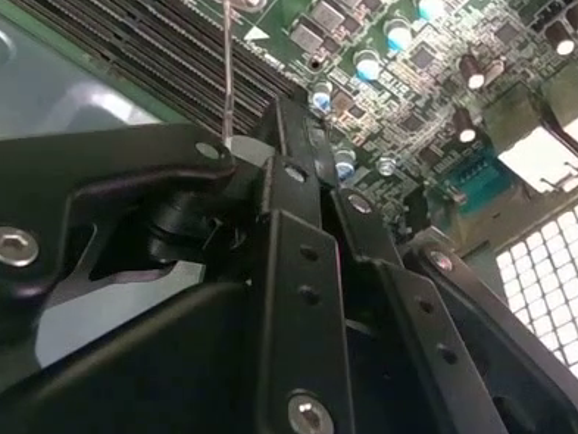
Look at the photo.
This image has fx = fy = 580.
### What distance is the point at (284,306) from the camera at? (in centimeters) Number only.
8

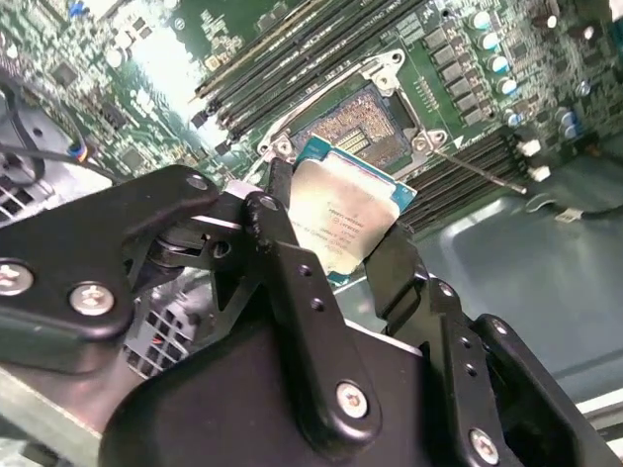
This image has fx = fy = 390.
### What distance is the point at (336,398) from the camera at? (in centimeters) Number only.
6

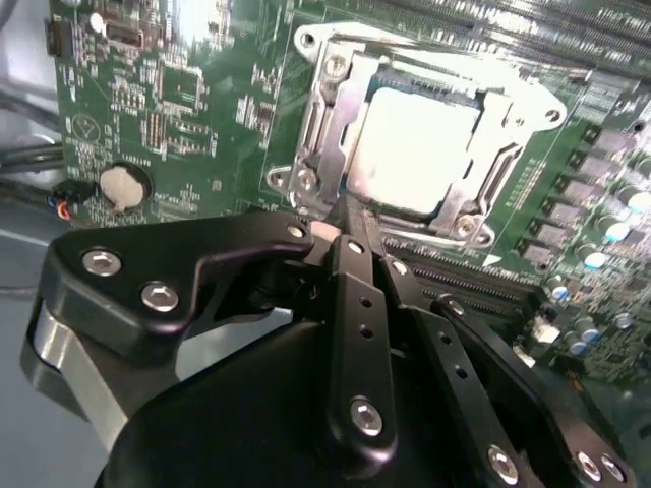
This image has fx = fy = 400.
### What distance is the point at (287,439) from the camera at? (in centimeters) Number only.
6

